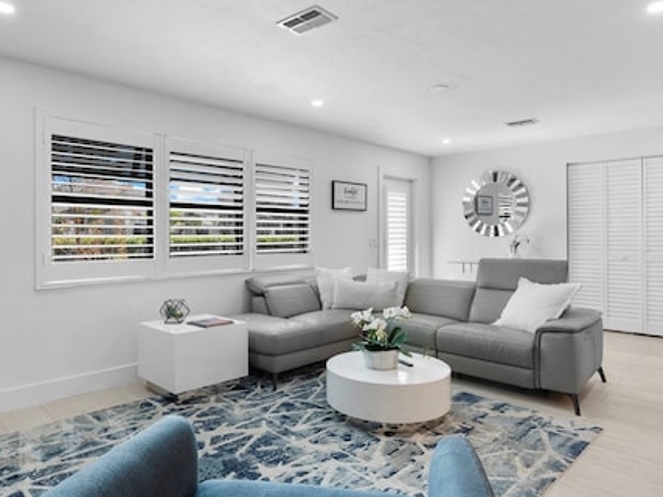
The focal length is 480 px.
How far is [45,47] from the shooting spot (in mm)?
2992

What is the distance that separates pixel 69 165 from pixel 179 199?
93cm

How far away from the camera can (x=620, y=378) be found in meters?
4.07

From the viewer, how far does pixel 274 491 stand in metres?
1.37

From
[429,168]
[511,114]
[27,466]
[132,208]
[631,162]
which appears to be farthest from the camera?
[429,168]

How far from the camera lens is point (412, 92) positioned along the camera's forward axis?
4102mm

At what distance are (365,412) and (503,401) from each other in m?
1.21

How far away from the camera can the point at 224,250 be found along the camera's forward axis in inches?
177

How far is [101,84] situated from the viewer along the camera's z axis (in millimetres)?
3632

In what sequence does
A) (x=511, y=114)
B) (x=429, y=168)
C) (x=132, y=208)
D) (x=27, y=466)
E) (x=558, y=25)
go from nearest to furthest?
(x=27, y=466)
(x=558, y=25)
(x=132, y=208)
(x=511, y=114)
(x=429, y=168)

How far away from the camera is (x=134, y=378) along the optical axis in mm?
3800

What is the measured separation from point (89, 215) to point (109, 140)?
611 mm

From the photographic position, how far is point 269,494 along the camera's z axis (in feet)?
4.44

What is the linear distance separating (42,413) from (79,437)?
1.89 ft

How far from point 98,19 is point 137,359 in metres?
2.50

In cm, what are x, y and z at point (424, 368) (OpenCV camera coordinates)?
(59, 77, 310)

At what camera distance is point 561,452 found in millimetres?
2677

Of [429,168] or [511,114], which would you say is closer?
[511,114]

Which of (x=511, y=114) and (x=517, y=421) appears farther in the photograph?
(x=511, y=114)

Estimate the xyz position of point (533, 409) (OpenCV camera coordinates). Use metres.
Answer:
(1.36, 1.09, 3.32)

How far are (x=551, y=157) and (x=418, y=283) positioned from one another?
2839 mm

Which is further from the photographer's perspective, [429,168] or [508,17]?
[429,168]

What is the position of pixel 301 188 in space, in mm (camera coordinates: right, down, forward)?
(-337, -662, 5286)
